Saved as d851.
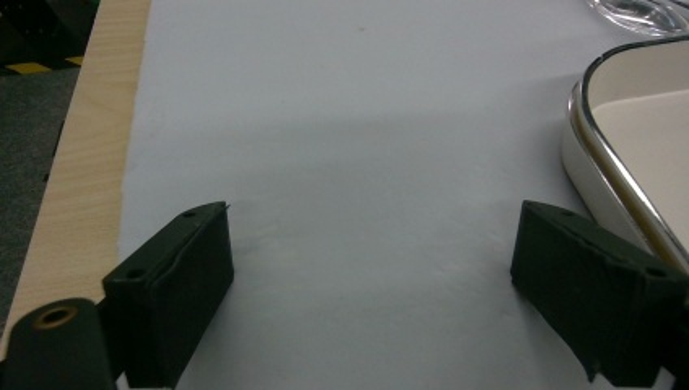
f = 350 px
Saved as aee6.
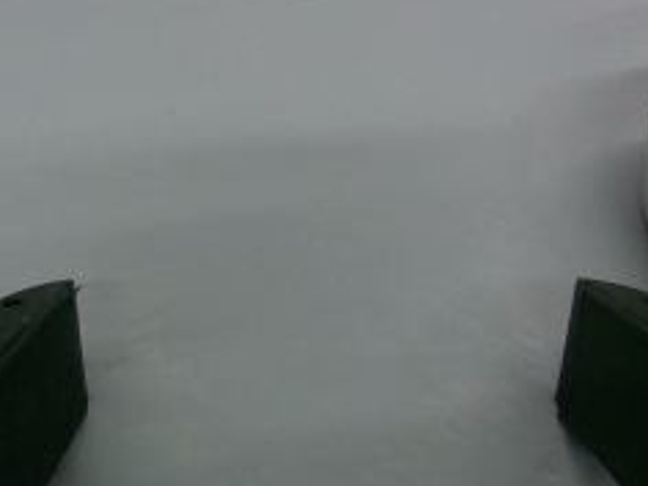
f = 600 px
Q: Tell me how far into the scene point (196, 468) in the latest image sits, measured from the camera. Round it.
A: Point (196, 468) in the latest image is at a depth of 9 centimetres.
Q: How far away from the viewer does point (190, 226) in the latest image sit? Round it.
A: Judging by eye, point (190, 226) in the latest image is 12 centimetres from the camera.
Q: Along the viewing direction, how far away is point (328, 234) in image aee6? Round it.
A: The distance between the lens and point (328, 234) in image aee6 is 12 centimetres.
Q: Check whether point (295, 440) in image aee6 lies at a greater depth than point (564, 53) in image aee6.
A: no
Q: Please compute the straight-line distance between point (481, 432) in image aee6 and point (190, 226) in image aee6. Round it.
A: The real-world distance between point (481, 432) in image aee6 and point (190, 226) in image aee6 is approximately 7 centimetres.
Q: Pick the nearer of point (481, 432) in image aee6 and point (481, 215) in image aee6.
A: Between point (481, 215) in image aee6 and point (481, 432) in image aee6, the nearer to the camera turns out to be point (481, 432) in image aee6.
